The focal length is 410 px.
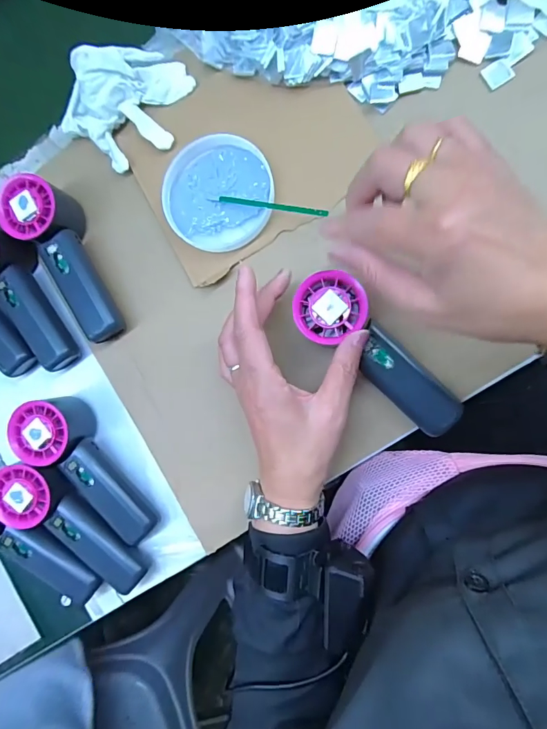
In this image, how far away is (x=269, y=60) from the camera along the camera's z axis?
0.36 metres

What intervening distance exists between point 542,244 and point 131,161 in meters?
0.36

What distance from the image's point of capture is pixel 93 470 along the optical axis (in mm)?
369

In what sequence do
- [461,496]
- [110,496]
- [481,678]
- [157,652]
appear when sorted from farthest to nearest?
1. [157,652]
2. [110,496]
3. [461,496]
4. [481,678]

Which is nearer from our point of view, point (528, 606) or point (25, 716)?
point (528, 606)

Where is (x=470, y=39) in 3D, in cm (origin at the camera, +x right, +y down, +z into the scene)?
(16.6, -27.4, 34.7)

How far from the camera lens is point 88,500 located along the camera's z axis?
37.1cm

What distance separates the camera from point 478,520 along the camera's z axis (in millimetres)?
289

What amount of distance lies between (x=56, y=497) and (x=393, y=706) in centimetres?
31.4

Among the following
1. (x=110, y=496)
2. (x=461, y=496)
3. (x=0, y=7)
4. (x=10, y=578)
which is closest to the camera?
(x=461, y=496)

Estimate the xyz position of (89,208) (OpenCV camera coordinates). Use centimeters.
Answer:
(-18.7, -15.9, 42.0)

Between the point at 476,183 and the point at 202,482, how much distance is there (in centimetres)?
31.6

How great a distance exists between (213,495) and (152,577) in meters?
0.10

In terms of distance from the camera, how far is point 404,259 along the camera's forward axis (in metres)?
0.23

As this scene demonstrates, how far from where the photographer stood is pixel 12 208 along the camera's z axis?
14.28 inches

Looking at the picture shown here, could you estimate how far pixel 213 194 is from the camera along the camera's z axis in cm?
38.4

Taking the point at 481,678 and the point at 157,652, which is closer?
the point at 481,678

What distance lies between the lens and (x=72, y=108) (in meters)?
0.39

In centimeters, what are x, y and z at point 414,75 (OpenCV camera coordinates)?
(12.1, -24.7, 35.2)

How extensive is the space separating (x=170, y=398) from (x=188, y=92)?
291mm

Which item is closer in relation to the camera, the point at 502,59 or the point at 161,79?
the point at 502,59

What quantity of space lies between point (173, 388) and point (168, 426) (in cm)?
3.8

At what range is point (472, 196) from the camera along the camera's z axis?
0.21 meters
